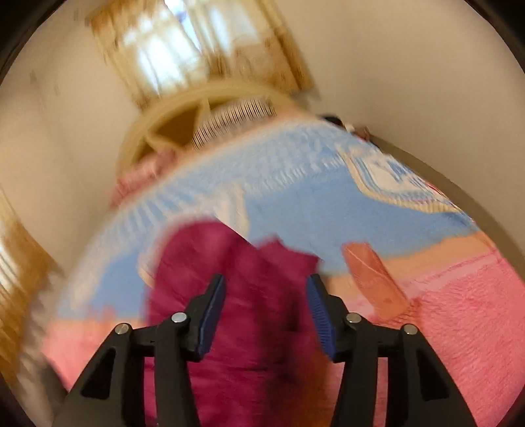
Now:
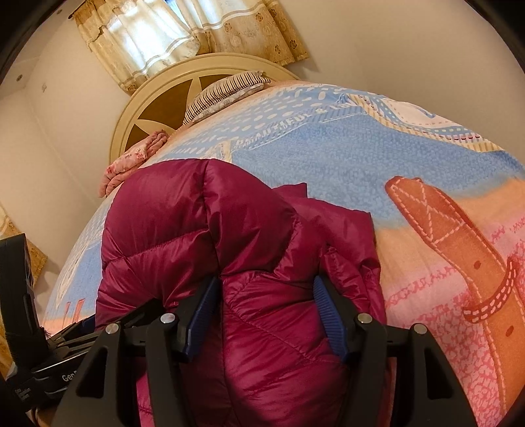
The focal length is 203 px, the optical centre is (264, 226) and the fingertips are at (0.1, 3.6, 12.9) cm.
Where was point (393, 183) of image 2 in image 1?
[347, 246]
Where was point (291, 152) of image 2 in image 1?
[286, 208]
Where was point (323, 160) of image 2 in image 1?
[307, 219]
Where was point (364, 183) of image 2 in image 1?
[329, 241]
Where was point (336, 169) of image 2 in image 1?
[314, 228]
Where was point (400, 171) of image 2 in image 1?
[356, 234]
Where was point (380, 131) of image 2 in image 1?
[355, 196]
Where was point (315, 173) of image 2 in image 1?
[300, 230]
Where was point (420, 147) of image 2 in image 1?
[380, 213]
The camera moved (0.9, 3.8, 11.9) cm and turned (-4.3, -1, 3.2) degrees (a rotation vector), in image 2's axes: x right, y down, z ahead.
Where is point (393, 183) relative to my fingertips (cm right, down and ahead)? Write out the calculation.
Match in image 1: (347, 246)
Lens distortion: too large to triangulate
Estimated depth ≈ 15.4 cm
Right of the camera ≈ 11.8 cm
Down from the camera ≈ -3.9 cm
From the fingertips = (right, down, depth) − fingertips = (11.8, -3.9, 15.4) − (0.1, 3.6, 12.9) = (11.7, -7.5, 2.5) cm
Is that point where the fingertips would close? no
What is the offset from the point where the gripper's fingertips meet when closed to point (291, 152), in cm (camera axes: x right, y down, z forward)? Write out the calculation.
Match in image 1: (286, 208)
Lens distortion: too large to triangulate
Estimated depth ≈ 27.2 cm
Right of the camera ≈ 3.8 cm
Down from the camera ≈ -10.4 cm
From the fingertips = (right, down, depth) − fingertips = (3.8, -10.4, 27.2) − (0.1, 3.6, 12.9) = (3.7, -14.0, 14.3) cm
Is that point where the fingertips would close? no
